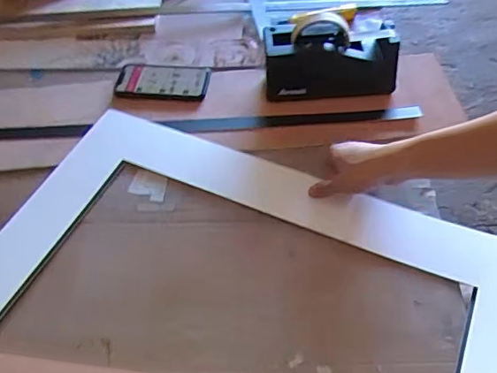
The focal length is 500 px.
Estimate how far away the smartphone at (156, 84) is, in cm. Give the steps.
Edge pixels: (116, 79), (208, 84)
Actual span across the line of sight ≈ 15.2 cm
Span in pixels = sqrt((208 - 116)^2 + (84 - 79)^2) = 92 px
Distance = focal length * actual span / span in pixels = 500 * 15.2 / 92 = 82.6 cm
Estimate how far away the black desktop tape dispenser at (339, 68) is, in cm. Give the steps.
Edge pixels: (265, 63), (398, 59)
Actual span across the line of sight ≈ 20.5 cm
Span in pixels = sqrt((398 - 265)^2 + (63 - 59)^2) = 133 px
Distance = focal length * actual span / span in pixels = 500 * 20.5 / 133 = 77.1 cm
